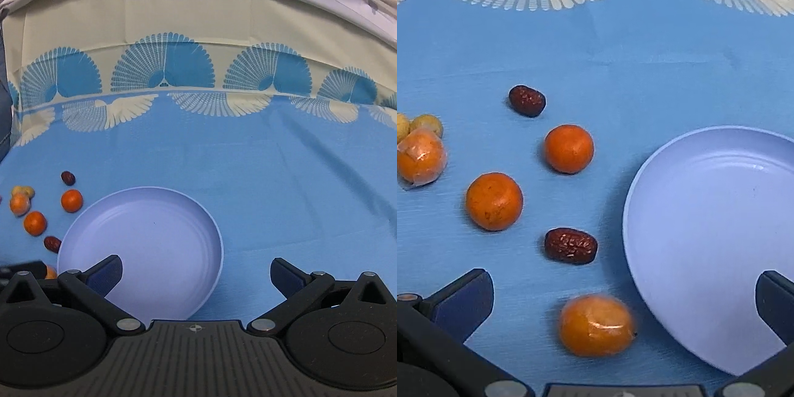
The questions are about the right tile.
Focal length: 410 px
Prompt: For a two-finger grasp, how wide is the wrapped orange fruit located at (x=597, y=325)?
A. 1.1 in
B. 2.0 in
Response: B

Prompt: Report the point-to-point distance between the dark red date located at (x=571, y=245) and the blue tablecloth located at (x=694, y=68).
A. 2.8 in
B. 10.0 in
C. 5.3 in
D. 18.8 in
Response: B

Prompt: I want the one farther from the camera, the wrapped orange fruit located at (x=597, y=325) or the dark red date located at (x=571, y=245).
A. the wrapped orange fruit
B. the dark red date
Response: B

